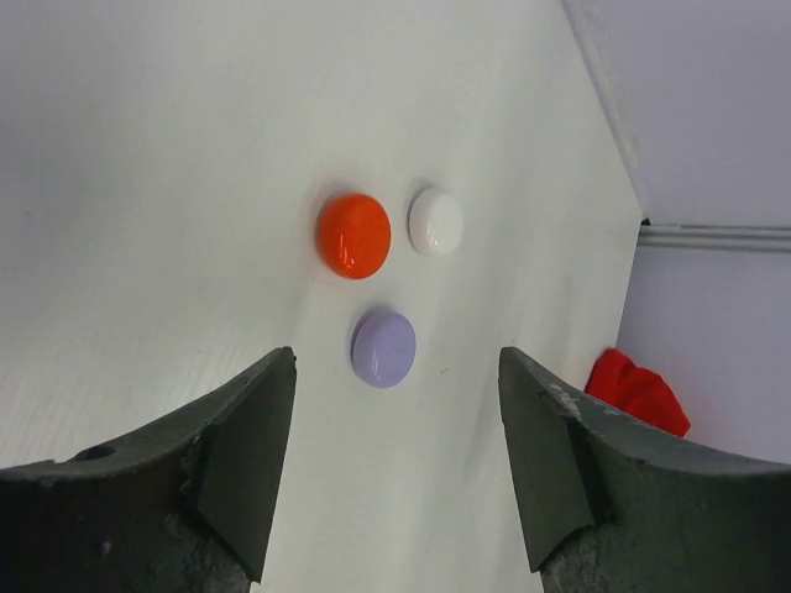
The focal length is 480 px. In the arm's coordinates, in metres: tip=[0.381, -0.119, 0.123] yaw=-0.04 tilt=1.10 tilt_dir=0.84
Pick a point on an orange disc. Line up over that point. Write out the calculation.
Orange disc: at (355, 222)
Spot straight below the gripper: (202, 320)
Offset right in the picture ≈ 0.078 m
Offset up in the picture ≈ 0.045 m
Picture right, in the arm's axes = (cos(yaw), sin(yaw)) = (cos(-0.04), sin(-0.04)) = (0.999, -0.040)
Picture up, in the arm's axes = (-sin(yaw), cos(yaw)) = (0.040, 0.999)
Move = offset right * picture right + offset up * picture up = 0.078 * (0.999, -0.040) + 0.045 * (0.040, 0.999) = (0.080, 0.042) m
Goal = tip + move = (0.381, -0.119) + (0.080, 0.042) = (0.461, -0.077) m
Distance to move = sqrt(0.080^2 + 0.042^2) = 0.090 m
Lined up to begin with (within 0.02 m)? 0.090 >= 0.02, so no
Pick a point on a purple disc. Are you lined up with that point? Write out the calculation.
Purple disc: at (386, 342)
Spot straight below the gripper: (202, 320)
Offset right in the picture ≈ 0.117 m
Offset up in the picture ≈ -0.029 m
Picture right, in the arm's axes = (cos(yaw), sin(yaw)) = (cos(-0.04), sin(-0.04)) = (0.999, -0.040)
Picture up, in the arm's axes = (-sin(yaw), cos(yaw)) = (0.040, 0.999)
Move = offset right * picture right + offset up * picture up = 0.117 * (0.999, -0.040) + (-0.029) * (0.040, 0.999) = (0.116, -0.034) m
Goal = tip + move = (0.381, -0.119) + (0.116, -0.034) = (0.497, -0.153) m
Distance to move = sqrt(0.116^2 + (-0.034)^2) = 0.121 m
Lined up (within 0.02 m)? 0.121 >= 0.02, so no
